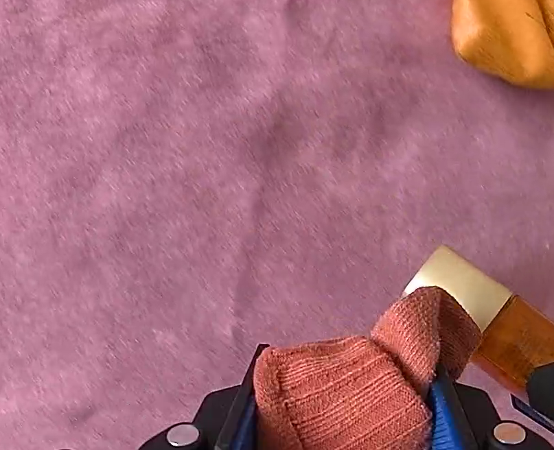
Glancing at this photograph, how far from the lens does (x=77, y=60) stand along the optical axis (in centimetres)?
15.2

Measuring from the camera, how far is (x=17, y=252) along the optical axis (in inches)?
6.04

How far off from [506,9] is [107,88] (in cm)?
19.6

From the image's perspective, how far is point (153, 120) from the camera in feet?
0.54

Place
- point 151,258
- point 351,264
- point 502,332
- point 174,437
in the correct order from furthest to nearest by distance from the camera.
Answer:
point 351,264 → point 151,258 → point 502,332 → point 174,437

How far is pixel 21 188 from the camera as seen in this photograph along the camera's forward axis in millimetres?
151

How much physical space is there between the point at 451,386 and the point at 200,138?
13.0 centimetres

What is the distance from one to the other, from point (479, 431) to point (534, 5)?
0.705 feet

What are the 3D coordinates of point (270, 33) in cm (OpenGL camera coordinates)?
(-0.5, 8.4, -17.3)

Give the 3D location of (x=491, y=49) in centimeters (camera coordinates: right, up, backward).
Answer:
(10.2, 9.0, -17.7)

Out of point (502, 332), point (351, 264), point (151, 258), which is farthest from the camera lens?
point (351, 264)

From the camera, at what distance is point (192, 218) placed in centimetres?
17.2

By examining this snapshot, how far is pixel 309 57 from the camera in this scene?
17.8cm

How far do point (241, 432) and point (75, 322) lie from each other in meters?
0.11

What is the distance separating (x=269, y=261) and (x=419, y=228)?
0.08m

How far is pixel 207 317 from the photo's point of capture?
6.98 inches

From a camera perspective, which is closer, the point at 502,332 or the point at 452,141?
the point at 502,332

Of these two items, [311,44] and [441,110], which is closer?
[311,44]

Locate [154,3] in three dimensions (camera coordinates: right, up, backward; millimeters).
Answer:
(-55, 94, -158)

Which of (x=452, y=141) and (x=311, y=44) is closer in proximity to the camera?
(x=311, y=44)

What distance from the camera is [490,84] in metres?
0.21

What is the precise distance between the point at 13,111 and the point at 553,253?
1.025 feet

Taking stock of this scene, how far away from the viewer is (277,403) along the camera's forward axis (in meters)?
0.10
